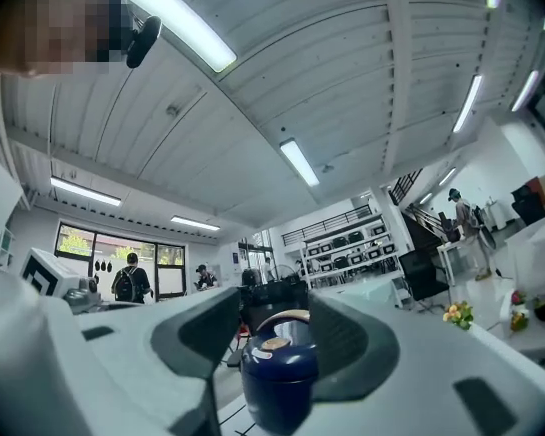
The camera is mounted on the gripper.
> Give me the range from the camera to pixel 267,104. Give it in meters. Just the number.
1.45
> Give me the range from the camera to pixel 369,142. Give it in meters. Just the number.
2.21
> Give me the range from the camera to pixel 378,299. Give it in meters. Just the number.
1.72
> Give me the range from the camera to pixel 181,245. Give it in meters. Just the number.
4.21
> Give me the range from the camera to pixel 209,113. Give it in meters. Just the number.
1.39
